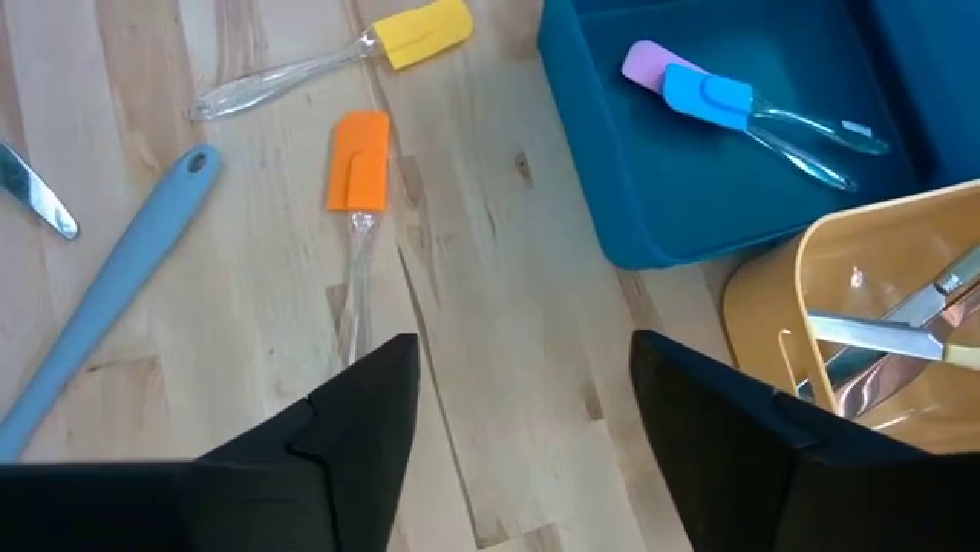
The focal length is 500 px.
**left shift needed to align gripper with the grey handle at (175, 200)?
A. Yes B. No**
A

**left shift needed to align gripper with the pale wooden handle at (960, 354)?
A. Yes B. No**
B

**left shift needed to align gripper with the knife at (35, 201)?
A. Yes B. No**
A

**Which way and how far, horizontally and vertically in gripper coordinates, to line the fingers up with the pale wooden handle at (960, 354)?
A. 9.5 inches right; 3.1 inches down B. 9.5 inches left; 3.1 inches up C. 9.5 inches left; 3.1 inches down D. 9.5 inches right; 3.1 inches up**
A

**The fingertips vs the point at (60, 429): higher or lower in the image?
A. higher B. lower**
A

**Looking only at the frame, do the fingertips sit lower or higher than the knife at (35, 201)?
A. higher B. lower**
B

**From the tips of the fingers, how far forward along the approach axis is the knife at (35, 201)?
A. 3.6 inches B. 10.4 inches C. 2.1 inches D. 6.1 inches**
D

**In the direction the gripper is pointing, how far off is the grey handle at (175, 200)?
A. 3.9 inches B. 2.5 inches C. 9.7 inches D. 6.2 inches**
D

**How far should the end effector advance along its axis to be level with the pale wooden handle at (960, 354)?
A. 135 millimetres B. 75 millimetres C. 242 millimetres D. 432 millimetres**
A

